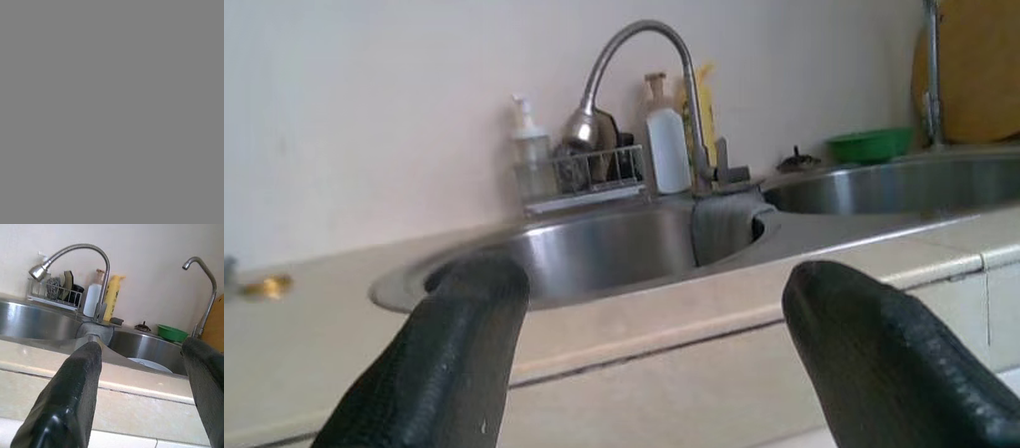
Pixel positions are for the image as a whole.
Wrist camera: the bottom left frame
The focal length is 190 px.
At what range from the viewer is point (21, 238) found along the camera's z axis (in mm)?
781

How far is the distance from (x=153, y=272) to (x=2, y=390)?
0.742 metres

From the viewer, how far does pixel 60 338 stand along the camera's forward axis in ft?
2.439

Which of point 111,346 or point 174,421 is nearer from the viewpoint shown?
point 174,421

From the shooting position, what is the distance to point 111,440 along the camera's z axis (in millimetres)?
306

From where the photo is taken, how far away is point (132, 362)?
397 mm

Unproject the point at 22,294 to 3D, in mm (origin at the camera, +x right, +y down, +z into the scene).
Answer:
(-379, -177, 832)

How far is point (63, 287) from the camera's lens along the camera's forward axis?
760 mm

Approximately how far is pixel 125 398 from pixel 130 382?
2.5 centimetres

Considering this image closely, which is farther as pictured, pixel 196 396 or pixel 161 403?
pixel 161 403

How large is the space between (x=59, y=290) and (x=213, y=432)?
773mm

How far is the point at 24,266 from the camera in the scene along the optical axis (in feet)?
2.644

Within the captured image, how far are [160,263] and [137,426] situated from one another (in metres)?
0.722

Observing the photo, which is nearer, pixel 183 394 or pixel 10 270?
pixel 183 394

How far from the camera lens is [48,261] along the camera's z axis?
0.581m

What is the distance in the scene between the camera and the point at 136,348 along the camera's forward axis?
0.758m

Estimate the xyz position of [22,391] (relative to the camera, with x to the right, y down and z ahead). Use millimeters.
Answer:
(-125, 78, 274)

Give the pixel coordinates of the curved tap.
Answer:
[81,246]
